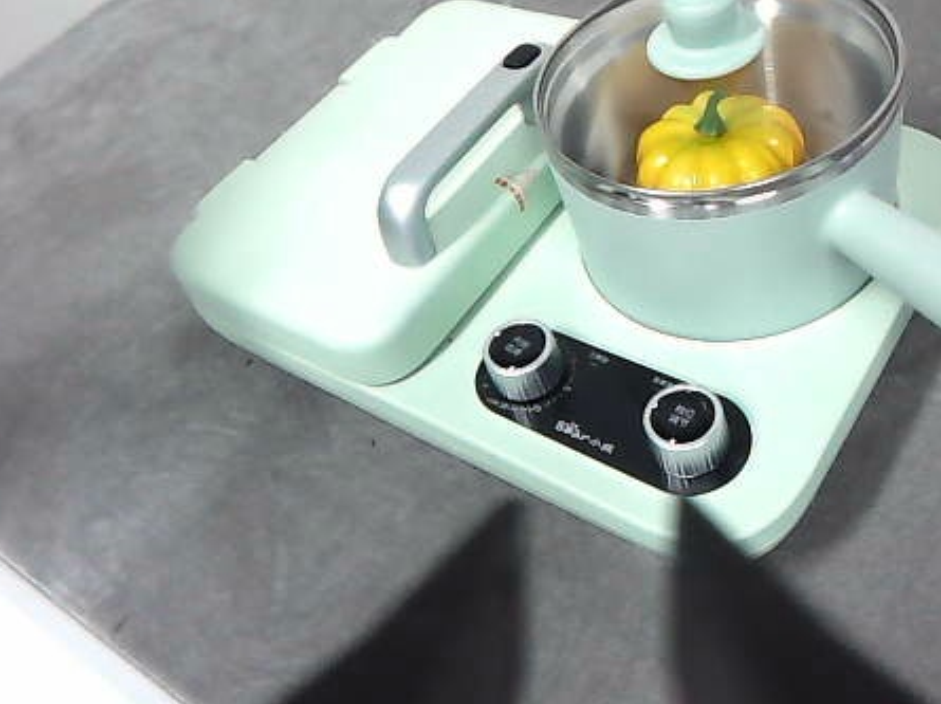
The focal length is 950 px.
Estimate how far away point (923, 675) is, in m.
0.37
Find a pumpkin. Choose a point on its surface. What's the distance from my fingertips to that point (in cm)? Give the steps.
Where the fingertips would meet: pixel (599, 528), depth ≈ 12.3 cm
Pumpkin: pixel (722, 144), depth ≈ 43.8 cm
Ahead = object depth - fingertip depth = 43.8 - 12.3 = 31.5 cm
Right of the fingertips ≈ 5.9 cm
Down from the fingertips ≈ -10.1 cm
Straight-line distance = √(ahead² + right² + down²) = √(31.5² + 5.9² + (-10.1)²) = 33.6 cm
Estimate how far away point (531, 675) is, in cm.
40.3
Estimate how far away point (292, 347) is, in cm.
46.5
